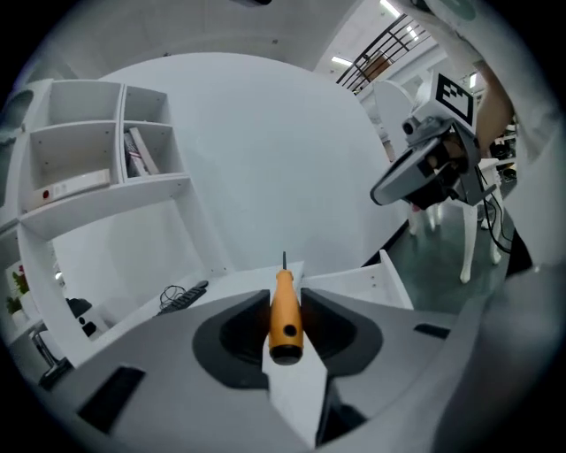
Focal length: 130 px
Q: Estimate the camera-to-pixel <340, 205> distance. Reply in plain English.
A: Its depth is about 102.7 centimeters.
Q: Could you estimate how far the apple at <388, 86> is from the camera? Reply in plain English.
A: I can't find the apple in this picture.
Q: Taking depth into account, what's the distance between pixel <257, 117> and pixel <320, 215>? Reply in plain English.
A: It's about 91.1 centimeters.
